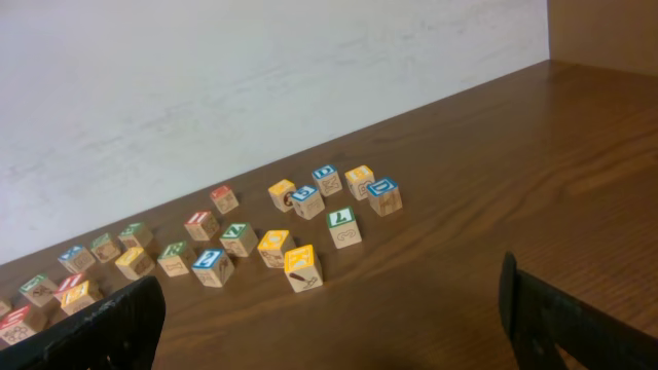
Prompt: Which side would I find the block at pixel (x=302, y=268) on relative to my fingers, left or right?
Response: Left

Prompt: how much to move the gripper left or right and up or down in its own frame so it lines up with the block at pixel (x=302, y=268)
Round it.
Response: Left 2 centimetres, then down 14 centimetres

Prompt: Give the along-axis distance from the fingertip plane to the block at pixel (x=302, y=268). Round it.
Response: 19 centimetres

